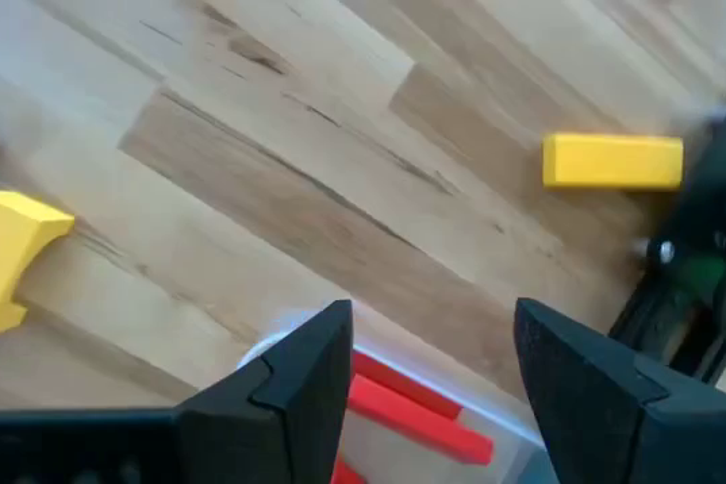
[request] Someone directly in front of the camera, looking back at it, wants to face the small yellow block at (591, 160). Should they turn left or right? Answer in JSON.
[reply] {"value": "left"}
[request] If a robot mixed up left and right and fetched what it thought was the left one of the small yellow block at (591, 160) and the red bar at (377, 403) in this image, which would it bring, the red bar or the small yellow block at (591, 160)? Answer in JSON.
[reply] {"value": "the small yellow block"}
